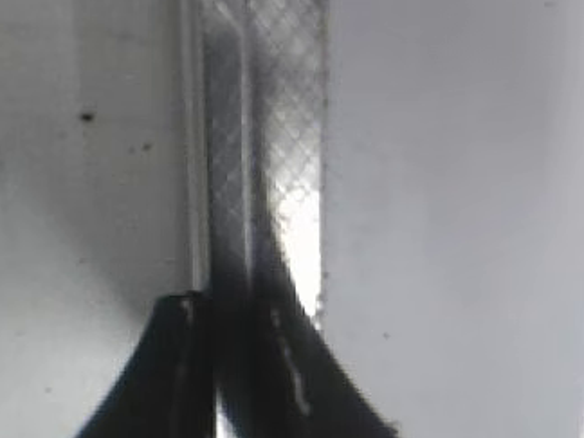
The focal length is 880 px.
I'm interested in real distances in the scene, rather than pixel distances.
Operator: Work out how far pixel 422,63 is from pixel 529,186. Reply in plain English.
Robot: Around 1.0 inches.
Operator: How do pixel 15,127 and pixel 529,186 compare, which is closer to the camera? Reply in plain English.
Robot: Pixel 15,127 is in front.
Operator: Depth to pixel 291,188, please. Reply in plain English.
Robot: About 4.6 inches.
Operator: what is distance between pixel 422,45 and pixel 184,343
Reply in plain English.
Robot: I get 1.9 inches.
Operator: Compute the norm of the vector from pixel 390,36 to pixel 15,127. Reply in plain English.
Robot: roughly 1.9 inches
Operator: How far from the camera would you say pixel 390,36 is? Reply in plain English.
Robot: Pixel 390,36 sits about 4.4 inches away.
